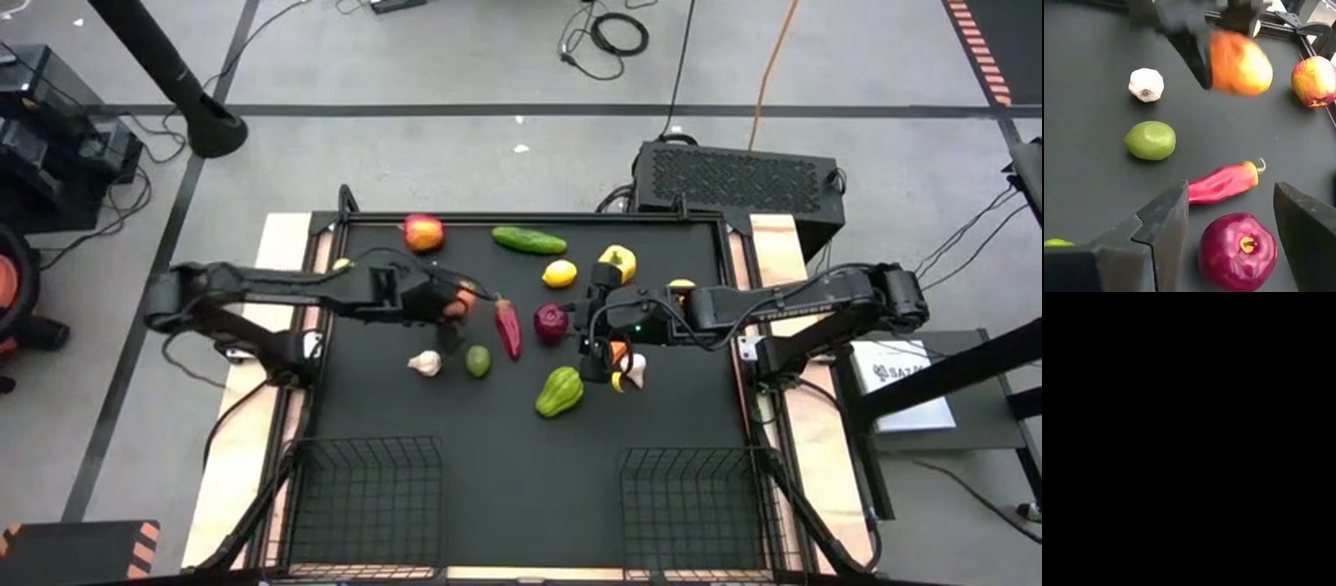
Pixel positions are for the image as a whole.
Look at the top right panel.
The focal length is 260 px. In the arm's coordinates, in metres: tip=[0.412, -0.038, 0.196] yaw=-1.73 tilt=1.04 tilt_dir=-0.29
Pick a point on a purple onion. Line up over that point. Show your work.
Purple onion: at (1238, 250)
Where the gripper would land: (1174, 284)
Gap right in the picture ~ 0.044 m
Gap up in the picture ~ 0.015 m
Picture right, in the arm's axes = (cos(yaw), sin(yaw)) = (cos(-1.73), sin(-1.73)) = (-0.159, -0.987)
Picture up, in the arm's axes = (-sin(yaw), cos(yaw)) = (0.987, -0.159)
Move = gap right * picture right + gap up * picture up = 0.044 * (-0.159, -0.987) + 0.015 * (0.987, -0.159) = (0.008, -0.046) m
Target = tip + move = (0.412, -0.038) + (0.008, -0.046) = (0.420, -0.084) m
Length of the move = sqrt(0.008**2 + (-0.046)**2) = 0.047 m
Already lined up (within 0.02 m)? 0.047 >= 0.02, so no
